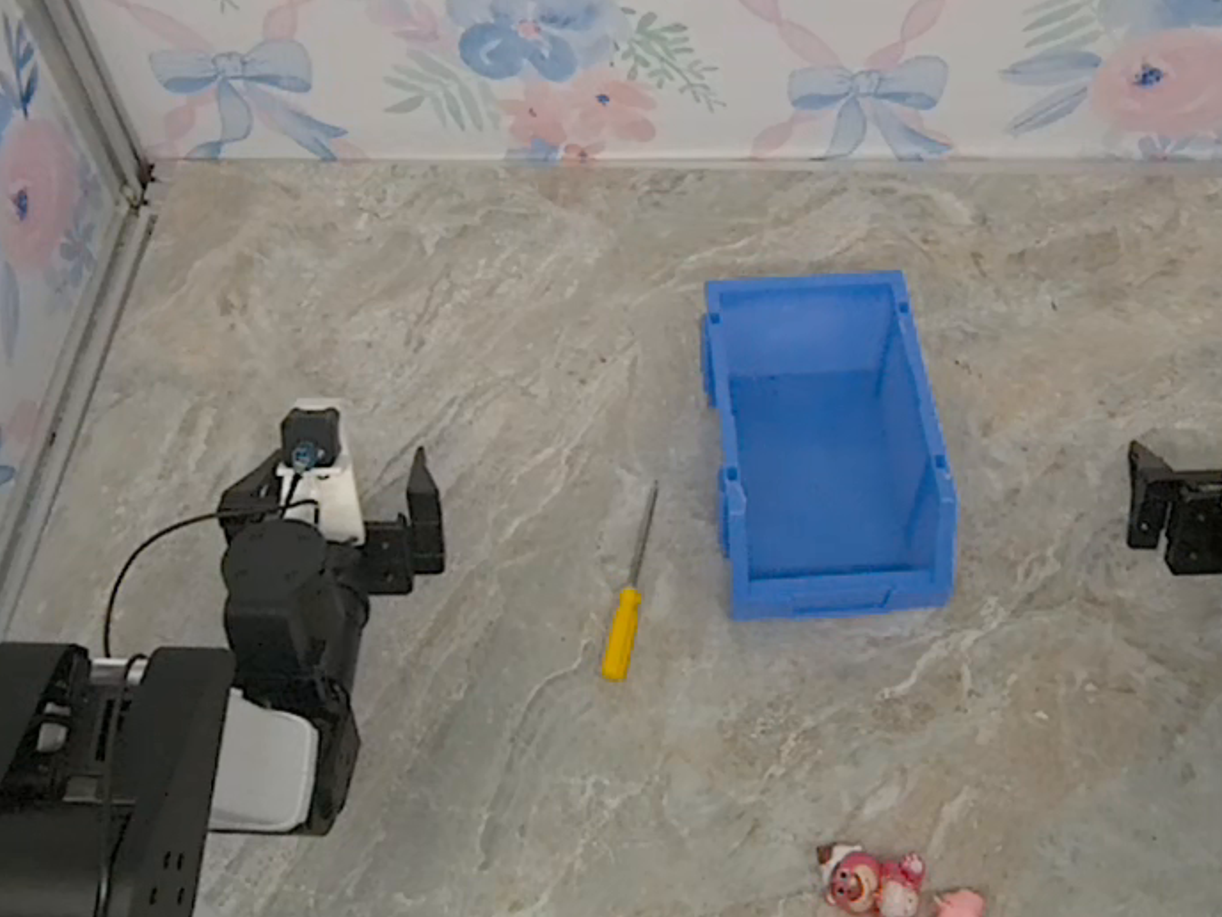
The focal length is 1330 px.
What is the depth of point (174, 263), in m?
1.16
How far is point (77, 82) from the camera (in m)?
1.15
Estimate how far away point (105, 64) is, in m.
1.17
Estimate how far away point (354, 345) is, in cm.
110.6
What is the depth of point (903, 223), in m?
1.19
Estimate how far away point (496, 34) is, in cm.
114.7
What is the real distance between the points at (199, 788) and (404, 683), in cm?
42.6
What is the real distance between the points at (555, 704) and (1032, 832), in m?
0.33
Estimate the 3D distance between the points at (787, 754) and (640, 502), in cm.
21.9
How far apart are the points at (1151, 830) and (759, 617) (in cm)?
28.9
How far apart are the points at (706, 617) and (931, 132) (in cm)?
52.7
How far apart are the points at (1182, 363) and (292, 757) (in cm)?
76.1
